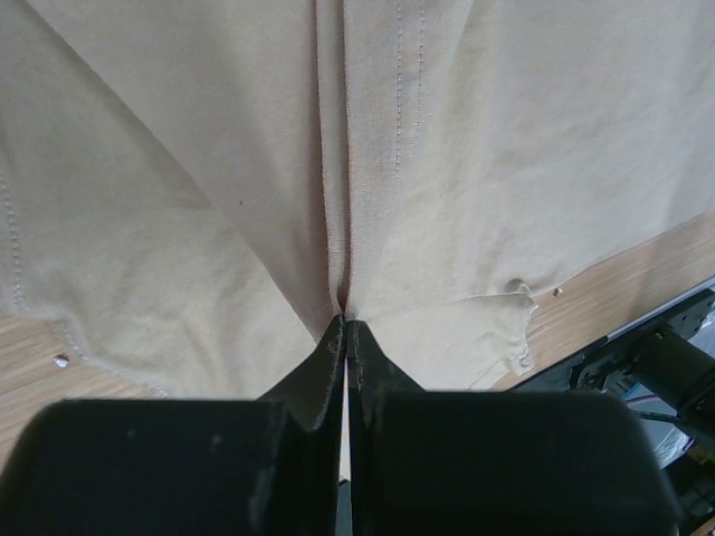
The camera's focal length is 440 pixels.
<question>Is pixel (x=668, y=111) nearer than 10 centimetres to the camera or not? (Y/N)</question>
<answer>N.</answer>
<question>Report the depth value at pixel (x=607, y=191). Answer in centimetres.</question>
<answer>29 centimetres.</answer>
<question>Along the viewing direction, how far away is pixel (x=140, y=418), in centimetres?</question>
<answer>3 centimetres.</answer>
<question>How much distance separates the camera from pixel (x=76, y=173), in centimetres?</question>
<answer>15 centimetres.</answer>
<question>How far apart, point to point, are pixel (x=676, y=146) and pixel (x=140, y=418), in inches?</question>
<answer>15 inches.</answer>
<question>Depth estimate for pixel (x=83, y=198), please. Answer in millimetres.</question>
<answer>154 millimetres.</answer>
